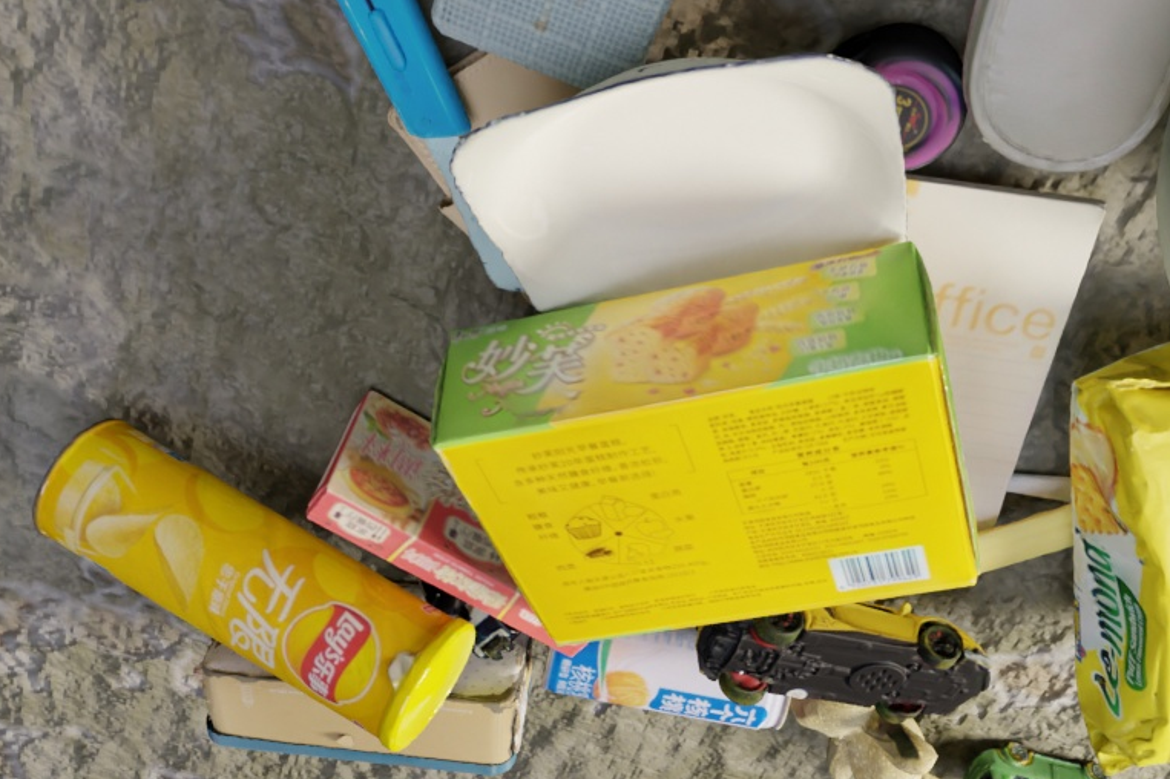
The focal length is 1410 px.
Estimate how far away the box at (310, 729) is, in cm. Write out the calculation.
Endpoints: (205, 700), (529, 700)
Actual size: about 17.7 cm
Size in pixels = 529 - 205 = 324 px
Depth = focal length * actual size / size in pixels = 1410 * 17.7 / 324 = 77.0 cm
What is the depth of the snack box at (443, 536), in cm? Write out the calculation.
Endpoints: (310, 502), (581, 647)
Actual size: about 15.5 cm
Size in pixels = sqrt((581 - 310)^2 + (647 - 502)^2) = 307 px
Depth = focal length * actual size / size in pixels = 1410 * 15.5 / 307 = 71.2 cm
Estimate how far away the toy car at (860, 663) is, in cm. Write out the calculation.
Endpoints: (696, 661), (986, 661)
Actual size: about 14.8 cm
Size in pixels = 986 - 696 = 290 px
Depth = focal length * actual size / size in pixels = 1410 * 14.8 / 290 = 72.0 cm
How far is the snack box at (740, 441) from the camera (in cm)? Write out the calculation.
Endpoints: (445, 469), (948, 382)
Actual size: about 22.5 cm
Size in pixels = sqrt((948 - 445)^2 + (469 - 382)^2) = 510 px
Depth = focal length * actual size / size in pixels = 1410 * 22.5 / 510 = 62.2 cm
